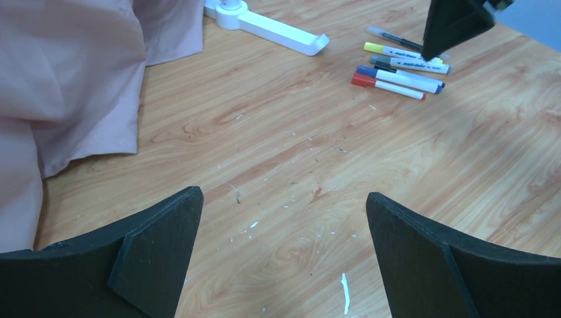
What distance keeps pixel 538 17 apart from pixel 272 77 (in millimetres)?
519

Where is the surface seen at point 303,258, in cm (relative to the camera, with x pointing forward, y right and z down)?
(27.0, 1.7, 9.1)

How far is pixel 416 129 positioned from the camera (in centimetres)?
36.6

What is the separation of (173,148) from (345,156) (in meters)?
0.206

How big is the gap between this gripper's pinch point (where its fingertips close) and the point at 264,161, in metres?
0.186

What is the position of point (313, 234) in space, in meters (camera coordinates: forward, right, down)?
(0.283, 0.028, 0.072)

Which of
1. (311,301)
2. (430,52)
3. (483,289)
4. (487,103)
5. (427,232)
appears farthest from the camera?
(487,103)

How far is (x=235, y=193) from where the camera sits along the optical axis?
1.012 feet

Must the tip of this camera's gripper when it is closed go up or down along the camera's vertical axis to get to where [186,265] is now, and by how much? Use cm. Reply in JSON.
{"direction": "down", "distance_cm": 2.9}

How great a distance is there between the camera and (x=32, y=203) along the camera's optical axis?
0.259 metres

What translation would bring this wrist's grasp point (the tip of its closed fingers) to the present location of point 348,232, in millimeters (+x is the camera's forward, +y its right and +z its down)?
(136, 63, 52)

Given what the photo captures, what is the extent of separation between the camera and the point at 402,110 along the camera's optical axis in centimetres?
38.6

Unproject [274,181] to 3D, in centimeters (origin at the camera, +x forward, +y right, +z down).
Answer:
(31.8, -1.3, 2.2)

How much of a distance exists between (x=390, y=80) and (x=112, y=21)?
36.4 centimetres

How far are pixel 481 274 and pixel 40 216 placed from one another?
1.223 ft

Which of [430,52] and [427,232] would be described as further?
[430,52]

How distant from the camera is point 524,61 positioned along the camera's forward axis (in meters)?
0.456

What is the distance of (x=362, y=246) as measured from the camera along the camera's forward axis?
277 mm

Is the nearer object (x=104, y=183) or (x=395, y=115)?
(x=104, y=183)

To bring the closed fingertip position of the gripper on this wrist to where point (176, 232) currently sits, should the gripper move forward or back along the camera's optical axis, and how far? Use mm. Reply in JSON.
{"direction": "back", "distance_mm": 34}

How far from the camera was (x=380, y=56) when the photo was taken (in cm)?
44.0

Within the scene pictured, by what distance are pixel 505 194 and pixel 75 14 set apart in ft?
1.611

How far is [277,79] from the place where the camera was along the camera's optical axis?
41.8cm

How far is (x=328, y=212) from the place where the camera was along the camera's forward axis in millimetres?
297

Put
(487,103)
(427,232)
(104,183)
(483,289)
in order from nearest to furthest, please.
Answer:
(483,289) → (427,232) → (104,183) → (487,103)

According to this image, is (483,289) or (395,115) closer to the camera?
(483,289)

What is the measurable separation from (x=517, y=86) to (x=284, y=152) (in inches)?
14.58
